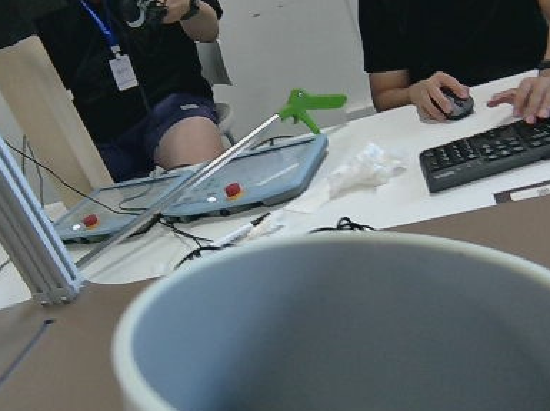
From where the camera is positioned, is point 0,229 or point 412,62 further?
point 412,62

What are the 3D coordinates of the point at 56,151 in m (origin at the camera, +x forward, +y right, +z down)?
(1.496, -0.491, -0.120)

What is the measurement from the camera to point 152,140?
174.4 cm

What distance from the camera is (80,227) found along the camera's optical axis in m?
1.326

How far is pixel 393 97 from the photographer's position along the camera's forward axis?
1.471m

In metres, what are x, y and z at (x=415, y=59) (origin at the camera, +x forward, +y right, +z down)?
(1.493, 0.315, -0.330)

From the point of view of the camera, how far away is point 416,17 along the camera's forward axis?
1462mm

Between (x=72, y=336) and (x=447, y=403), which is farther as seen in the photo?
(x=72, y=336)

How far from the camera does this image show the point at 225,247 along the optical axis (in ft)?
3.494

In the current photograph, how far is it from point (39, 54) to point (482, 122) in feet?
3.120

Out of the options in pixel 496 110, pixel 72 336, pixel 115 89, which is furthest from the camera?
pixel 115 89

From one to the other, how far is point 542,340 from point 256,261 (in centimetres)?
6.2

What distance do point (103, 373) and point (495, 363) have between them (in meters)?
0.595

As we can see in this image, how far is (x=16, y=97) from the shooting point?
57.50 inches

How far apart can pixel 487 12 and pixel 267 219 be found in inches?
28.29

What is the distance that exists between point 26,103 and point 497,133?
0.997m

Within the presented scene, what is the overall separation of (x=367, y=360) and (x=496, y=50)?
1419mm

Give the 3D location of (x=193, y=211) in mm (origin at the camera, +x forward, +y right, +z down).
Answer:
(1197, -147, 12)

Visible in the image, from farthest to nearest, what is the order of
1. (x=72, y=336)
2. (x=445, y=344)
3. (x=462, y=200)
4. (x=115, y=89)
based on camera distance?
(x=115, y=89) > (x=462, y=200) > (x=72, y=336) > (x=445, y=344)

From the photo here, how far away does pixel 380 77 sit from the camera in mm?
1529

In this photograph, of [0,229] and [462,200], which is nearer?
[0,229]

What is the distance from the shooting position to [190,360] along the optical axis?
0.452 feet

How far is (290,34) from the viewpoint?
255.3 cm
